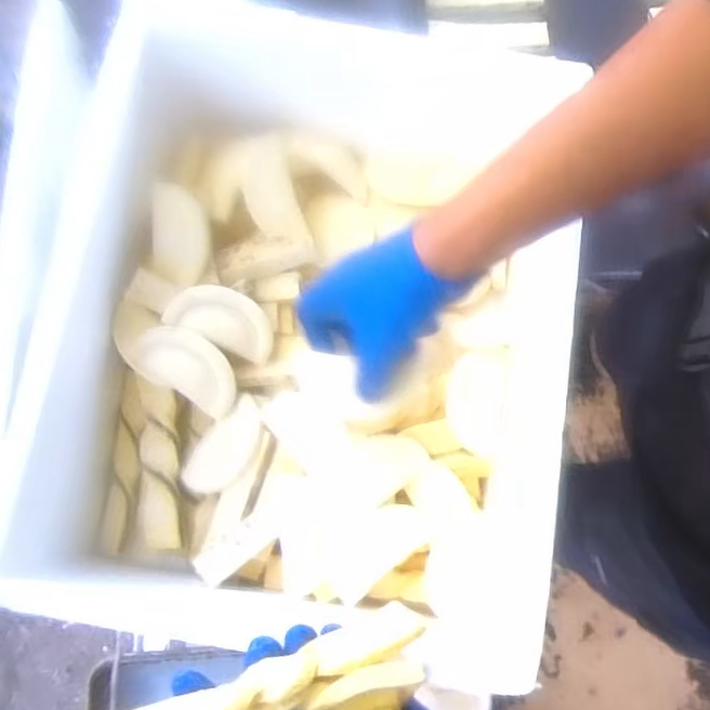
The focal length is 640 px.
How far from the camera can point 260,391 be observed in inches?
20.39

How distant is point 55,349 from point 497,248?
395mm

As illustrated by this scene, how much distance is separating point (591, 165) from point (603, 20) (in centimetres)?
36.9

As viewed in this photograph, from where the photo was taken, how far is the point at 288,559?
0.455 m

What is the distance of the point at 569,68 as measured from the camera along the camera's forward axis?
61.1 cm

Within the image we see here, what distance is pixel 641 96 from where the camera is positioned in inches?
12.93

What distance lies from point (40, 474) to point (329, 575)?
0.846 feet

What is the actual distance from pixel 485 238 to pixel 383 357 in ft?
0.339

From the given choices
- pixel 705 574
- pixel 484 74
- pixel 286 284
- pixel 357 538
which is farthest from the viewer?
pixel 484 74

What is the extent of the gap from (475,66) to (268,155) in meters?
0.232

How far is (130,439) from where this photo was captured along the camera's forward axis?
0.515 metres

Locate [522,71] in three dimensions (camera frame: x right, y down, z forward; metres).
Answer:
(0.161, -0.273, 0.620)

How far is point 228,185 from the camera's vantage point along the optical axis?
546 mm

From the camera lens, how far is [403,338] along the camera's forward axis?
408 mm

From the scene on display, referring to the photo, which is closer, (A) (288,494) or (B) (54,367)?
(A) (288,494)

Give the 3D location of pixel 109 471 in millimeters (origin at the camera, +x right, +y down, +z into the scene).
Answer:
(-199, 94, 522)

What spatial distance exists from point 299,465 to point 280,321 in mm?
125

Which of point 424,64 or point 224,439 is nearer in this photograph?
point 224,439

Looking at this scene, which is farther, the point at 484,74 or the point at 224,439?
the point at 484,74

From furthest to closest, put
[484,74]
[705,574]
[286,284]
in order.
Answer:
[484,74] → [286,284] → [705,574]

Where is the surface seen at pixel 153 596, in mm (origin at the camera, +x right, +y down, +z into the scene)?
(-129, 154, 410)

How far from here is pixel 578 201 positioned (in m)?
0.356

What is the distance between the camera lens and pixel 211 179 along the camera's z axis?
54.2 cm
